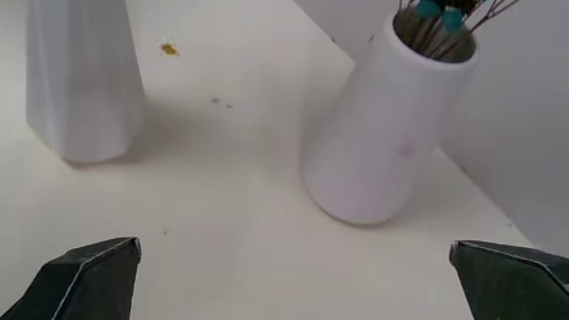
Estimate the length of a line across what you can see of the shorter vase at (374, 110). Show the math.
Real span: about 6.8 cm
Endpoints: (340, 92), (437, 144)
Span in pixels = sqrt((437 - 340)^2 + (144 - 92)^2) = 110 px
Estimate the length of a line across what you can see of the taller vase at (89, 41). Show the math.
Real span: about 5.9 cm
Endpoints: (26, 41), (132, 41)
Span in pixels = 132 - 26 = 106 px
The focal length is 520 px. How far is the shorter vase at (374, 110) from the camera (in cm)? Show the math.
Distance = focal length * real span / span in pixels = 520 * 6.8 / 110 = 32.1 cm
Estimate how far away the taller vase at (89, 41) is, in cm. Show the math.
Distance = focal length * real span / span in pixels = 520 * 5.9 / 106 = 28.9 cm
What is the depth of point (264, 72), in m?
0.455
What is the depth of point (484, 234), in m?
0.409
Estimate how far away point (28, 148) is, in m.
0.358
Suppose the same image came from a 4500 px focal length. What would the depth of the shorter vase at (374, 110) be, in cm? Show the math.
Distance = focal length * real span / span in pixels = 4500 * 6.8 / 110 = 278.2 cm
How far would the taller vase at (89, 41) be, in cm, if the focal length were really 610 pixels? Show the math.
Distance = focal length * real span / span in pixels = 610 * 5.9 / 106 = 34.0 cm
